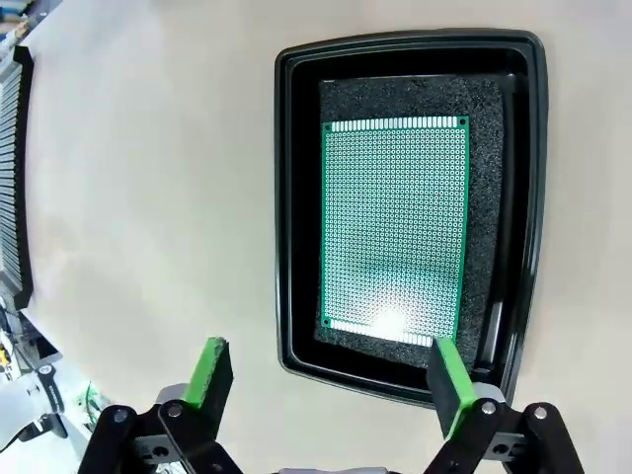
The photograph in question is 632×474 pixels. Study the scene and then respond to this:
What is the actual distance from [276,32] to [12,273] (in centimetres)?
68.8

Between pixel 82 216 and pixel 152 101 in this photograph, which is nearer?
pixel 152 101

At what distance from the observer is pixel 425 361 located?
18.8cm

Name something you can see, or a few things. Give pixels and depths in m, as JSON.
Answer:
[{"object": "PCB", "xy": [395, 226], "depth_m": 0.185}]

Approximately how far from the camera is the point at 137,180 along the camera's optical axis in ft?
0.98

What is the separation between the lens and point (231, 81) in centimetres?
23.4

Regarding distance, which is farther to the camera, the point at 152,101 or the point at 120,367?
the point at 120,367

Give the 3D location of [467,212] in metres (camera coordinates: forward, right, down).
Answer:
(0.167, 0.075, -0.016)

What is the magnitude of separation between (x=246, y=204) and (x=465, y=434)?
0.20 meters

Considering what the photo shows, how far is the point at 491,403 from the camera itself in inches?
3.63

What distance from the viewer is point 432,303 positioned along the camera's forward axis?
18.1 centimetres

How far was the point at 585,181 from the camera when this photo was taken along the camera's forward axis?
143 millimetres

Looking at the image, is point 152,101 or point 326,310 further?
point 152,101

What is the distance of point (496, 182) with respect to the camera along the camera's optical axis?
0.518ft

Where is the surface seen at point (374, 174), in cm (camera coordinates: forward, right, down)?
(18.6, 3.1, -3.8)

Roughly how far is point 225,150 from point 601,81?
0.25 meters

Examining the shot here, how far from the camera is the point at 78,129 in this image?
0.35 meters

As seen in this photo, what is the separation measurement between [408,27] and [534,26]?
0.07 m
